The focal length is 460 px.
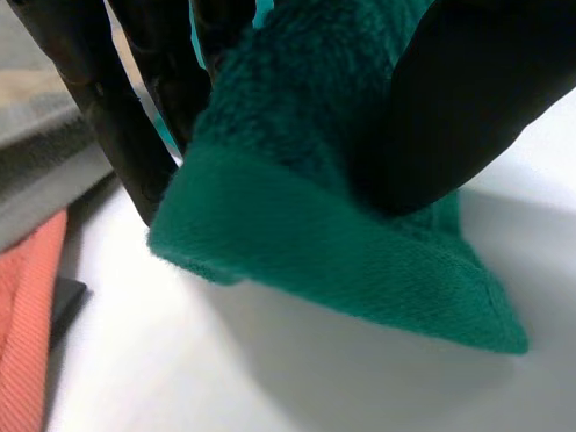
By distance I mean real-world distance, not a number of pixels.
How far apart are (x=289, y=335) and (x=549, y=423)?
71 mm

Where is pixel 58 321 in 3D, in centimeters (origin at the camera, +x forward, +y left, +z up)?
(19.2, 9.8, -4.5)

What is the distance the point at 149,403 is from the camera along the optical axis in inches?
5.67

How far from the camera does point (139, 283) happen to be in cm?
19.0

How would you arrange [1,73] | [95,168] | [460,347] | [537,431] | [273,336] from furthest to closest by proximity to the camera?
1. [1,73]
2. [95,168]
3. [273,336]
4. [460,347]
5. [537,431]

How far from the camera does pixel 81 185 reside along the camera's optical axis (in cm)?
24.3

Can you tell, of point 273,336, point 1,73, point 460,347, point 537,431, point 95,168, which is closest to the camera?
point 537,431

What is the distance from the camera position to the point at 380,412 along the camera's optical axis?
112 millimetres

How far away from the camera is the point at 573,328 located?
4.31 inches

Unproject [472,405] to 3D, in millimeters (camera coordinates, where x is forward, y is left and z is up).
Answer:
(106, -43, -45)

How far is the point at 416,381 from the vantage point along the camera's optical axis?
0.114 meters

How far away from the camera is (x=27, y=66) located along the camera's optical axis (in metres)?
0.562

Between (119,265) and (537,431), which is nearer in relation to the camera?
(537,431)

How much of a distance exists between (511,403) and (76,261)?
0.659 ft

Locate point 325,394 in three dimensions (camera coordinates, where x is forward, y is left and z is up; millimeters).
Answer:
(121, -10, -48)

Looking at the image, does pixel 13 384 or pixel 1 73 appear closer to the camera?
pixel 13 384

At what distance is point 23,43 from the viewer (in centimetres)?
55.3

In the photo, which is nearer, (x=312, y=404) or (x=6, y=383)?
(x=312, y=404)

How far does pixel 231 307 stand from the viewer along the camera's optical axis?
0.158 metres

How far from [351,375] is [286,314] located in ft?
0.106

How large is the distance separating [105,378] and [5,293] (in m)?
0.071

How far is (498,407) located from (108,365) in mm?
131

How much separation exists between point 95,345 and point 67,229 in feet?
0.322
